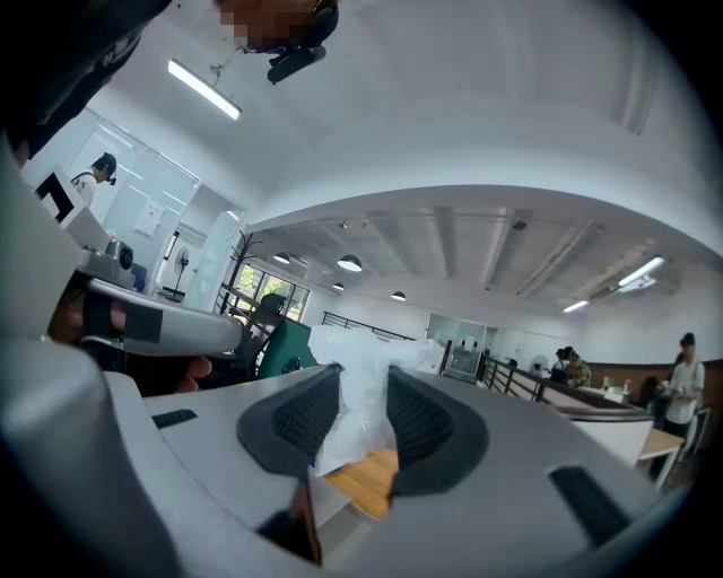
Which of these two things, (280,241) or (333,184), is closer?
(333,184)

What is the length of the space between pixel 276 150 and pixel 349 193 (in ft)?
8.15

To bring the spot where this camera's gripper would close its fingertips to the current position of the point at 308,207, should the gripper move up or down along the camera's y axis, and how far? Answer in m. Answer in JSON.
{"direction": "up", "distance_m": 0.919}

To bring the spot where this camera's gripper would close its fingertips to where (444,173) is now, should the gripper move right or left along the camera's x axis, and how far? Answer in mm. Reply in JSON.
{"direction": "right", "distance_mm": 568}

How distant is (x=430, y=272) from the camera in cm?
574.2

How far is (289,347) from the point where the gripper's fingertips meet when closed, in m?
1.24

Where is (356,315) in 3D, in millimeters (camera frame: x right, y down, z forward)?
(-266, 1142, 6770)

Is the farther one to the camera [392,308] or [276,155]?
[392,308]

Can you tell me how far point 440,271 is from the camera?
17.782 ft

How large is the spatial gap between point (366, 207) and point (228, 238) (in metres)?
2.73

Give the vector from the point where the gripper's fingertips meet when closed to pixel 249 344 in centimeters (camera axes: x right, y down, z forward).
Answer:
(-95.5, 43.6, 114.3)

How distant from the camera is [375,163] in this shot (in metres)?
1.40

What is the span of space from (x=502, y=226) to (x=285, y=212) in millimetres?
3664

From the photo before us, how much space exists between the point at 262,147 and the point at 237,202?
44.63 inches

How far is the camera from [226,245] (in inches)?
100.09

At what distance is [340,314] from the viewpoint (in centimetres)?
689.3

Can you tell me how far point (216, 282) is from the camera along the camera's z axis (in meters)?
2.42

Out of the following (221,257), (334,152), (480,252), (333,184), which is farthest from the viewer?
(480,252)

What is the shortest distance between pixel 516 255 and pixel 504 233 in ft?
3.64

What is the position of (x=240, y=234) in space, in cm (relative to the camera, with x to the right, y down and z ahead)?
(-226.0, -97.3, 267.7)

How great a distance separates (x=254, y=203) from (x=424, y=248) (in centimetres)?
417.6

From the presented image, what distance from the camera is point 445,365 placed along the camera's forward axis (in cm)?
537.2

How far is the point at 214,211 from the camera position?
2741 mm

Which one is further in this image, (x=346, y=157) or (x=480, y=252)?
(x=480, y=252)

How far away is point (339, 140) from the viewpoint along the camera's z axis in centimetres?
202.9

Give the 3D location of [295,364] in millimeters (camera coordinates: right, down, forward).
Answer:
(-234, 267, 539)

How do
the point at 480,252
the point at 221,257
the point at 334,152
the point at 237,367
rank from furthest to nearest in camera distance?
the point at 480,252 > the point at 221,257 > the point at 334,152 > the point at 237,367
